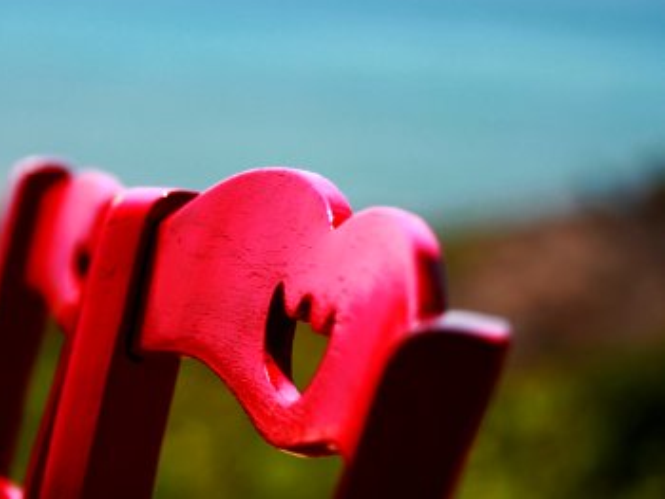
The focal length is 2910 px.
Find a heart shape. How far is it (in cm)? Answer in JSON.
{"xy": [314, 287], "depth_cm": 217.1}
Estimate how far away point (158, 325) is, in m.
2.48
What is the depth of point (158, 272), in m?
2.50
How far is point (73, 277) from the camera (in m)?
2.83
